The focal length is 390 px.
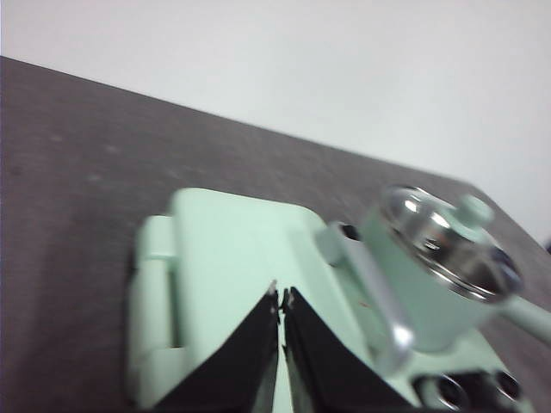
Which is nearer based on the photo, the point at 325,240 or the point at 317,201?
the point at 325,240

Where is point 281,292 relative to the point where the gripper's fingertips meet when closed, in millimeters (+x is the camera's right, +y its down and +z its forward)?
(-1, 38, 183)

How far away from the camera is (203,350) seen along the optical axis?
24.4 centimetres

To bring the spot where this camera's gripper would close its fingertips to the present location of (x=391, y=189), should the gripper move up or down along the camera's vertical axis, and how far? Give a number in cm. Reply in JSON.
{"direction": "up", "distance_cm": 4.8}

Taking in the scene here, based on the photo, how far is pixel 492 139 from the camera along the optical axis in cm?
101.9

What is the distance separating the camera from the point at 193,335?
252 mm

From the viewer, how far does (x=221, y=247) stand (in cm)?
32.0

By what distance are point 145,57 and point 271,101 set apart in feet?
0.786

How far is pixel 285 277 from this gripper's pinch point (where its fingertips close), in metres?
0.201

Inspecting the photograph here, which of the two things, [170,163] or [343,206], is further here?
[343,206]

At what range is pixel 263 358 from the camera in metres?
0.086

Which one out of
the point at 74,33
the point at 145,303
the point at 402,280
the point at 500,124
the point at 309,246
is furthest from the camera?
the point at 500,124

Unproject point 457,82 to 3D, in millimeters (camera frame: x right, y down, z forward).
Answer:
(388, -276, 870)

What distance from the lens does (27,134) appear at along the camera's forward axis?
46.5 centimetres

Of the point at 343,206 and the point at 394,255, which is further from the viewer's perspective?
the point at 343,206

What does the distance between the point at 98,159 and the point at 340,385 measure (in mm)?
486

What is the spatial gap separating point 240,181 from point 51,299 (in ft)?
1.031

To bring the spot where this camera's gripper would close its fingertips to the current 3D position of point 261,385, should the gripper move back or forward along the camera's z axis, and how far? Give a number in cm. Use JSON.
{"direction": "back", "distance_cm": 3.8}

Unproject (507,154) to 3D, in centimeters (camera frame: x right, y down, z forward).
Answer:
(61.4, -14.3, 107.1)

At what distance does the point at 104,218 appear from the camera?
16.26 inches

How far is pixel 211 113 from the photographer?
737 mm

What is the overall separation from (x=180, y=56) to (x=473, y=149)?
2.523 ft

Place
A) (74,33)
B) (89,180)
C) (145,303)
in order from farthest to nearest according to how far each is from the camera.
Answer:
(74,33), (89,180), (145,303)

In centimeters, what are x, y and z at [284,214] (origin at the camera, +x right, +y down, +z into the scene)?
(0.3, 0.8, 39.8)

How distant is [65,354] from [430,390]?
28.7 cm

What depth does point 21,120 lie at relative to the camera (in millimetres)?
481

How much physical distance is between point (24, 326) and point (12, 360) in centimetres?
2.9
